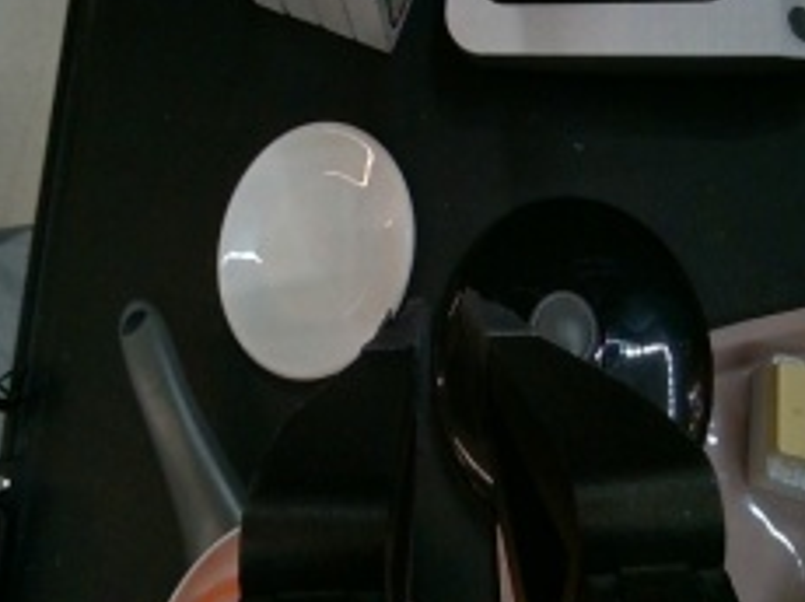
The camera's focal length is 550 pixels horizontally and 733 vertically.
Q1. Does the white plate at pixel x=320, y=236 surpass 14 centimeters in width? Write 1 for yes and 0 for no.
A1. 0

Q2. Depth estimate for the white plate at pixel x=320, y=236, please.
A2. approx. 276 millimeters

